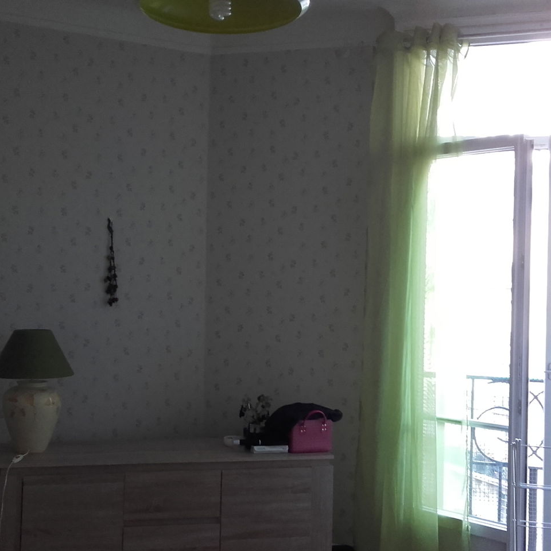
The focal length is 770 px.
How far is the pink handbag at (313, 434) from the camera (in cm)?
339.5
